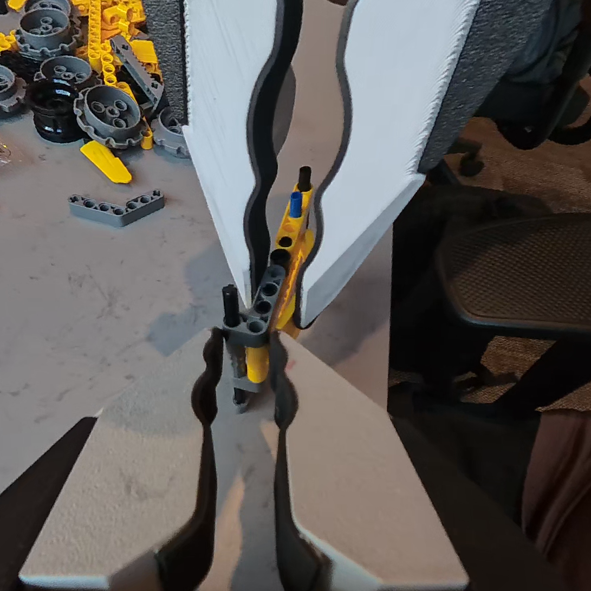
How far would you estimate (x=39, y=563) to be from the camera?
55 mm

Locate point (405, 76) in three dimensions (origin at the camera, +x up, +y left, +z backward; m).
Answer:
(0.047, -0.023, -0.113)

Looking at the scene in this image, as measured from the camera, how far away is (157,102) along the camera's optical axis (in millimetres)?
276

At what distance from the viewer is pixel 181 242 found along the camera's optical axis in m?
0.242

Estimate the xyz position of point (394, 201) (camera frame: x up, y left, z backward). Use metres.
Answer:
(0.023, -0.025, -0.126)

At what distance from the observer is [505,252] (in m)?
0.287

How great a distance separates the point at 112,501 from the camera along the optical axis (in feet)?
0.219

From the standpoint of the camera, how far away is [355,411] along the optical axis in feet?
0.313

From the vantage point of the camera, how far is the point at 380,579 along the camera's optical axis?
5.9 centimetres

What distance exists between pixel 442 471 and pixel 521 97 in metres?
0.973

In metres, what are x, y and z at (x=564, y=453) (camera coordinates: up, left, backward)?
(-0.108, -0.176, -0.297)

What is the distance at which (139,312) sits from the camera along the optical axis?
0.685 feet

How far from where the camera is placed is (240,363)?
0.159 meters
